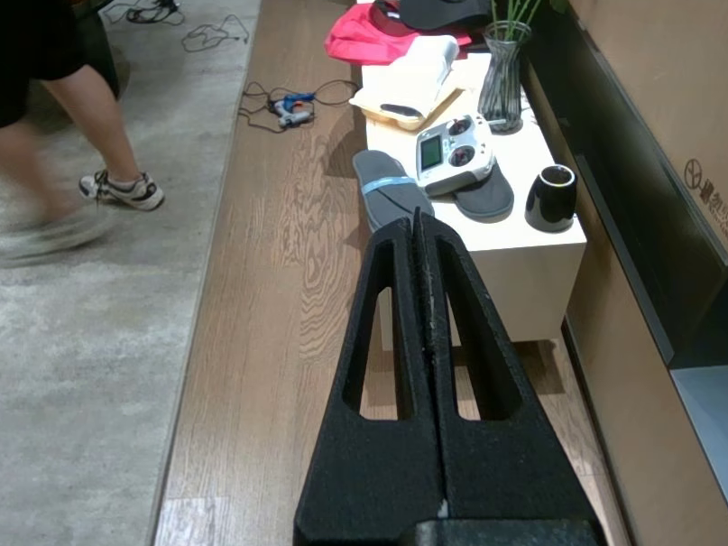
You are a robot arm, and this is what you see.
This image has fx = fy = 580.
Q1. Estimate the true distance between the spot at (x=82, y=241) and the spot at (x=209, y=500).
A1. approx. 3.0 ft

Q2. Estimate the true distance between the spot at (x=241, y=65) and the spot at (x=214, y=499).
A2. approx. 5.7 ft

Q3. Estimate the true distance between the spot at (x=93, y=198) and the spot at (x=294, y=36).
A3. approx. 3.8 ft

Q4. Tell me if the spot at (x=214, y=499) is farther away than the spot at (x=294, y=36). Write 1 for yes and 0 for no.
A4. 0

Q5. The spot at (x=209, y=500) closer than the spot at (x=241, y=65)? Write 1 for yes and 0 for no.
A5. 1

